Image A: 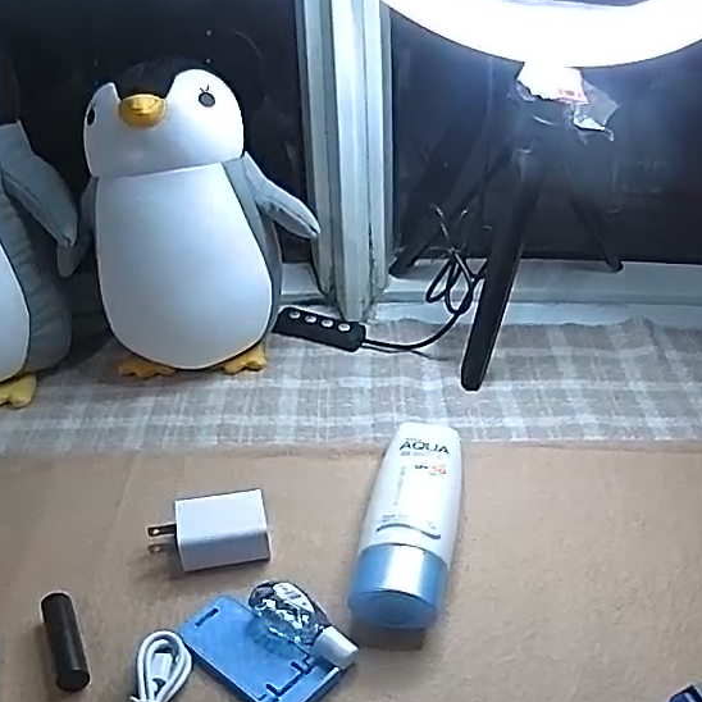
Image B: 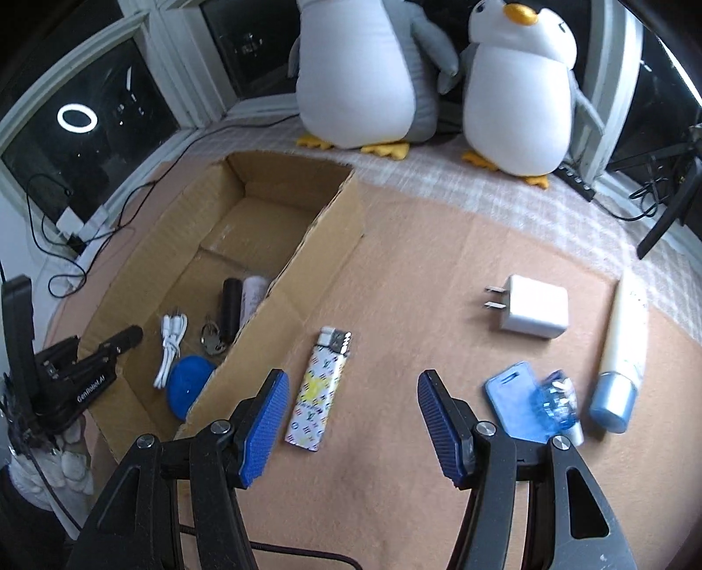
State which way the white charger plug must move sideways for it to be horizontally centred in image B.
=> left
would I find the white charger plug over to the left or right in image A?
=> left
